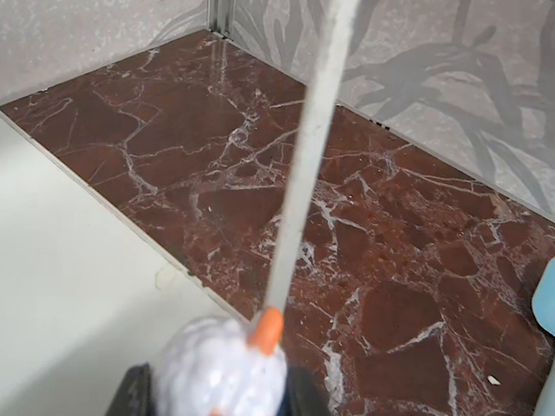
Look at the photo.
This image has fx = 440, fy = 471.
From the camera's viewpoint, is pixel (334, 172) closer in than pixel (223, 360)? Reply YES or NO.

NO

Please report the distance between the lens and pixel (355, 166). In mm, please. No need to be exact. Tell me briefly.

Around 490 millimetres.

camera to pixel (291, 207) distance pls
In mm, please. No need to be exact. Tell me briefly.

Looks like 106 millimetres.

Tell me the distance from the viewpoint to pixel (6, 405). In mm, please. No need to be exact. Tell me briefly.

132 millimetres.

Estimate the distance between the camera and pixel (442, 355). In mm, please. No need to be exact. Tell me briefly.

It's about 361 millimetres away.

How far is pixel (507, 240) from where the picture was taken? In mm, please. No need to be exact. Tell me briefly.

Maybe 451 millimetres.

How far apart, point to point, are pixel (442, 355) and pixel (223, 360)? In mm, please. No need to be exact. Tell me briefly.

312 millimetres or so.

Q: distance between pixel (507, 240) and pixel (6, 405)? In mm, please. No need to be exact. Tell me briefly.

It's about 435 millimetres.

